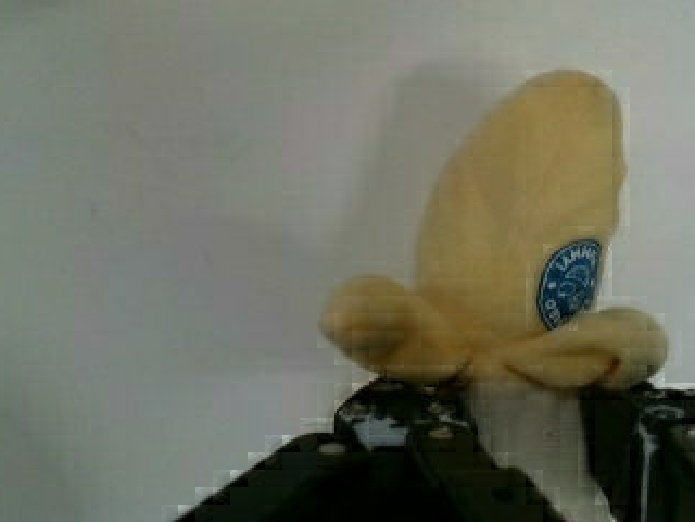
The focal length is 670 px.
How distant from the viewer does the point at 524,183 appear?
0.151m

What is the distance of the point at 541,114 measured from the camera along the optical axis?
0.502ft

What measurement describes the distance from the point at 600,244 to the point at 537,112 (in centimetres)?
3.4

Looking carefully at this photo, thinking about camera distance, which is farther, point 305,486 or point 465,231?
point 465,231

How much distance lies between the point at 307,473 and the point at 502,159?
0.087 metres

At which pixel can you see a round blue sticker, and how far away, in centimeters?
[567,283], 15.1 centimeters

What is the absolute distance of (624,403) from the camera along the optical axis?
13.3 centimetres

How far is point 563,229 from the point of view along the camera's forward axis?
0.150 meters

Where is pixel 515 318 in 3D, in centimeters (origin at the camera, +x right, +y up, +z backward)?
(3.8, -1.3, -14.9)

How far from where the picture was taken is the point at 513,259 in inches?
5.91

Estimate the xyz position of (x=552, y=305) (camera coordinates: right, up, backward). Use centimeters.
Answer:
(4.6, -1.0, -15.0)

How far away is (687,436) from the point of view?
0.373 ft

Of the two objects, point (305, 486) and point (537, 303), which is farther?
point (537, 303)

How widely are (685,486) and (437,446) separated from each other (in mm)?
41

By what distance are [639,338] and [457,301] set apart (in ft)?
0.129

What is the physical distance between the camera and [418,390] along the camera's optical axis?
0.457 ft

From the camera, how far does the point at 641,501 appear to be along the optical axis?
12.5 cm
